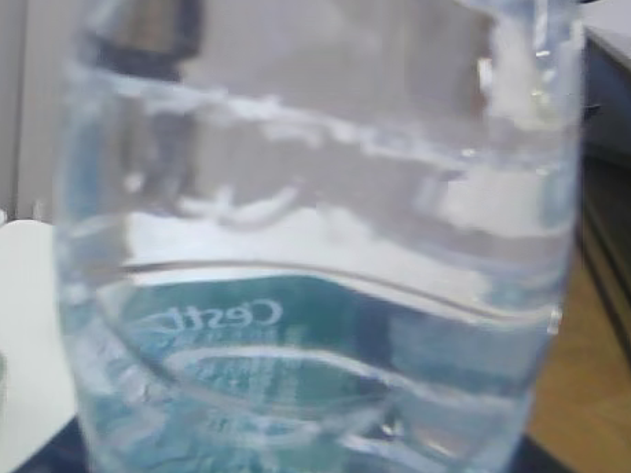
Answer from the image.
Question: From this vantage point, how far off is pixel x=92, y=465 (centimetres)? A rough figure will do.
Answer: 8 centimetres

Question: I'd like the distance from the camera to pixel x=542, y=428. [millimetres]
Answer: 1762 millimetres

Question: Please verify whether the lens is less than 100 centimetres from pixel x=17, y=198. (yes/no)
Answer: no

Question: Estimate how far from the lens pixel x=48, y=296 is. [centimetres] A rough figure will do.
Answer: 68 centimetres

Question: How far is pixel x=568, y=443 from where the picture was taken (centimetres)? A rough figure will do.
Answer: 174 centimetres

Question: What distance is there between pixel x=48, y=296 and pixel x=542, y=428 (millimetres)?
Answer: 1431 millimetres

